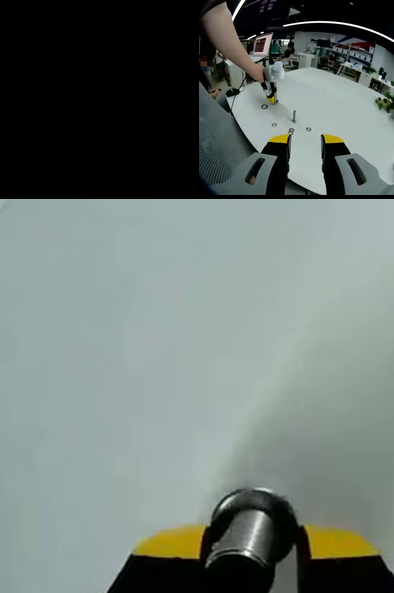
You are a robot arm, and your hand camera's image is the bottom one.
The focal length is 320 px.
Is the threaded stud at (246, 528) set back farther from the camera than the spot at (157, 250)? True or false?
False.
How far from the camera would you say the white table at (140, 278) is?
17.6 cm.
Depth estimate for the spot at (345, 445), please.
13.2 cm.
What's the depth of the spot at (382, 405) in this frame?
13.0 cm.
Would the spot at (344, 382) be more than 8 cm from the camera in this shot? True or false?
True.
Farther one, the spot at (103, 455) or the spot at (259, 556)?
The spot at (103, 455).
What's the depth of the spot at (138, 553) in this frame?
8.6 cm.
